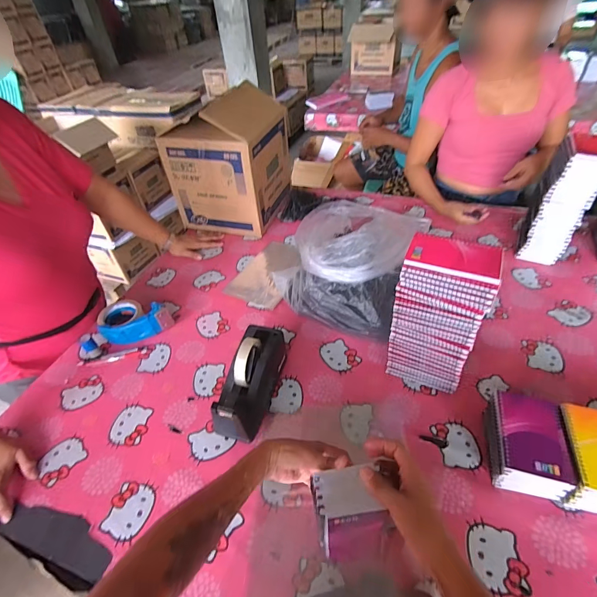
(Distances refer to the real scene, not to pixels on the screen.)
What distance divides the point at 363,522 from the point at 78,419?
573 mm

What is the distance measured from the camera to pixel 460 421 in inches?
25.07

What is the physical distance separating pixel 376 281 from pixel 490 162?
0.727 metres

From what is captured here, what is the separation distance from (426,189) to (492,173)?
215 mm

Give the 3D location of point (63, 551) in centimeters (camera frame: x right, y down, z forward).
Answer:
(-35.7, 38.4, 52.6)

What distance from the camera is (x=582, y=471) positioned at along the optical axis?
49.3cm

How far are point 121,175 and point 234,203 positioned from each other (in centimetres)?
144.9

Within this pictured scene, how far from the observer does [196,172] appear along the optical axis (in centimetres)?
104.4

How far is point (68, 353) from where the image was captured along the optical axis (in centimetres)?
81.3

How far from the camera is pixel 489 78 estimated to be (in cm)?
102.8

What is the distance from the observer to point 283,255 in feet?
4.354

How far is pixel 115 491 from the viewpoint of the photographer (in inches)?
23.16

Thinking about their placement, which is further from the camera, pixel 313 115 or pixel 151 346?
pixel 313 115

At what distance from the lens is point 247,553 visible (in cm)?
51.2

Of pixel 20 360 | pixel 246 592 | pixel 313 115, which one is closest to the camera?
pixel 246 592

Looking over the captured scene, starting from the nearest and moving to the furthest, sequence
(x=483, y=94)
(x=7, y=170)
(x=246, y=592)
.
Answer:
(x=246, y=592) < (x=7, y=170) < (x=483, y=94)

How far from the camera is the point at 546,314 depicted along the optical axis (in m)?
0.809

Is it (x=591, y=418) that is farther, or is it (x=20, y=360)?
(x=20, y=360)

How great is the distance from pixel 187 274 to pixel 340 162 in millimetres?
1572

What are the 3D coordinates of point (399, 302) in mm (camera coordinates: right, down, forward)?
(168, 7, 579)

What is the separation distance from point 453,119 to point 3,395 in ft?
4.917

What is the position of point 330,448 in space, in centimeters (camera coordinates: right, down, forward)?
(5.0, 23.5, 54.3)

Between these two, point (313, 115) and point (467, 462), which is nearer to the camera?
point (467, 462)
